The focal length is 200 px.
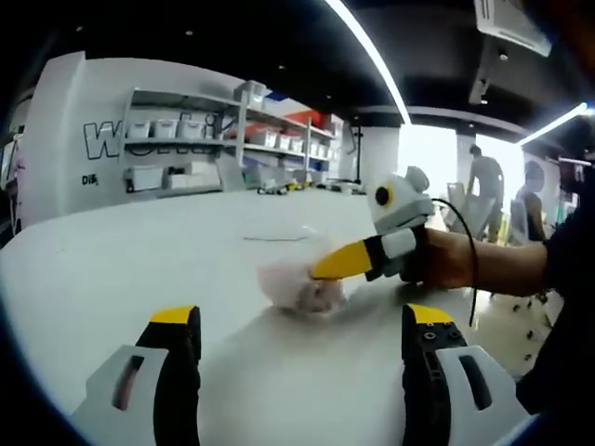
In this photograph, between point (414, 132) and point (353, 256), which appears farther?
point (414, 132)

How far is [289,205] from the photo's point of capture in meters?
0.815

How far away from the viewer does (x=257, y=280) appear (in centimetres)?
24.2

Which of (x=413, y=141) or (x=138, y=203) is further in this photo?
(x=413, y=141)

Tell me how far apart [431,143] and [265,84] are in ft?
14.046

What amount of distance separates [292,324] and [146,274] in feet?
0.696

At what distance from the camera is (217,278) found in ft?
0.768

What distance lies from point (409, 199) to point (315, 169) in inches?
162.72

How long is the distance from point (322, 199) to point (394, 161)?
4632mm

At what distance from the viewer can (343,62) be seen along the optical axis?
2.427 metres

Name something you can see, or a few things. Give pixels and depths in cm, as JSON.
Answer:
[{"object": "white table", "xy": [139, 260], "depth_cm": 23.5}]

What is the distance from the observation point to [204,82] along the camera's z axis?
205.7 cm

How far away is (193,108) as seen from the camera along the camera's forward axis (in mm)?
1975

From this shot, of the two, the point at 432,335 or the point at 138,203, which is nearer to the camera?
the point at 432,335

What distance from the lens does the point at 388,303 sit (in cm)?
20.2

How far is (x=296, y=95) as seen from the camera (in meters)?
3.443

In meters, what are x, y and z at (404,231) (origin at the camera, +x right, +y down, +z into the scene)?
(0.091, 0.007, 0.158)

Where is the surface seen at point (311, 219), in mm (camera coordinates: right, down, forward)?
(31, -11, 593)
